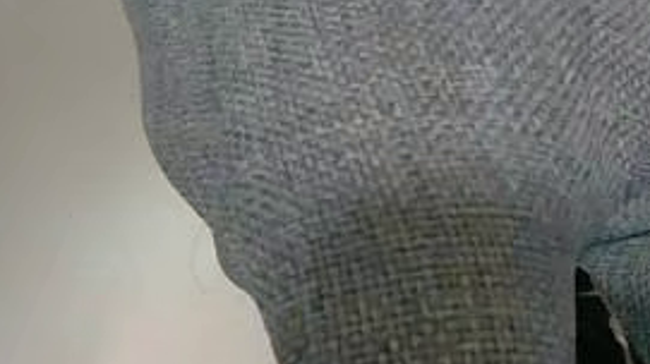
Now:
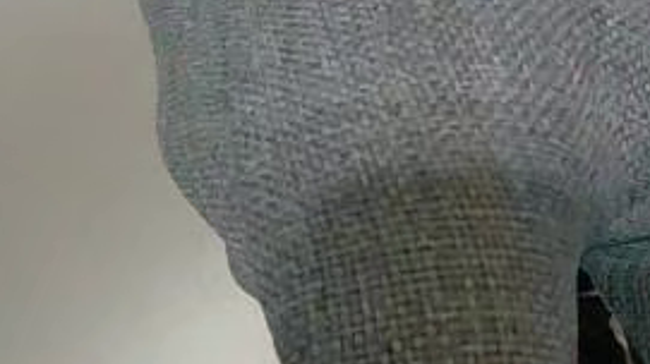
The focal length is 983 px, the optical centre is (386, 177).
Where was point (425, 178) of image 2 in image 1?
moved
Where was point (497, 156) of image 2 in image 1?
moved
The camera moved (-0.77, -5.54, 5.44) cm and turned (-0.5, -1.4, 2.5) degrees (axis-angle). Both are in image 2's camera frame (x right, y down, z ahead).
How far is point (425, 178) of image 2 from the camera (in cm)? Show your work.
Match in image 1: it moved, so can't triangulate
Depth ≈ 7.5 cm
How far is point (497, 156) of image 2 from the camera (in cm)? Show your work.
Match in image 1: it moved, so can't triangulate
Depth ≈ 7.8 cm
